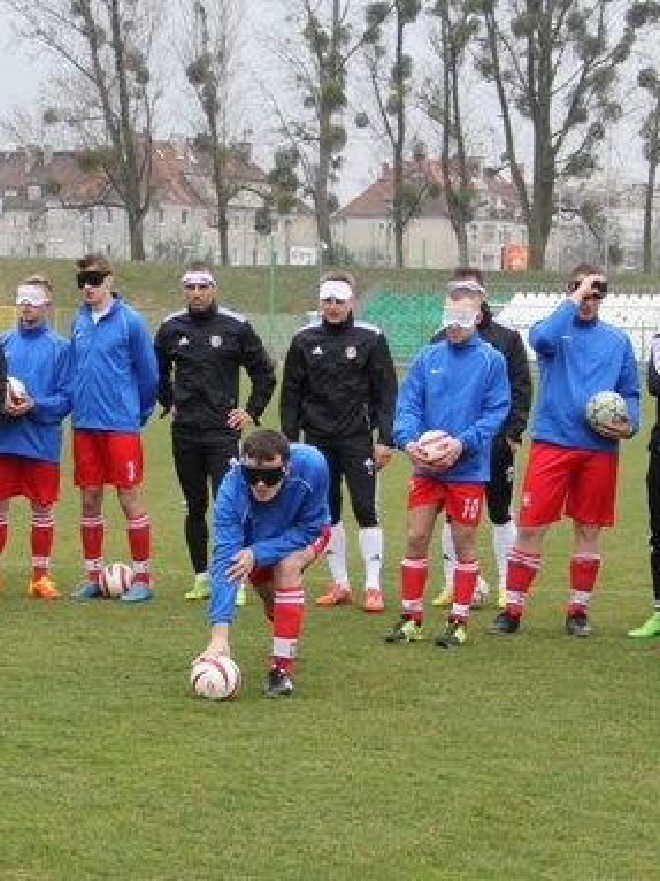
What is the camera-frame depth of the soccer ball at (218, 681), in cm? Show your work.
Opposite edges: (188, 679), (241, 679)
Real span across the view ~ 25.5 cm
Span in the image = 241 - 188 = 53 px
Focal length ~ 1730 px
Depth = focal length * real span / span in the image = 1730 * 25.5 / 53 = 832.4 cm
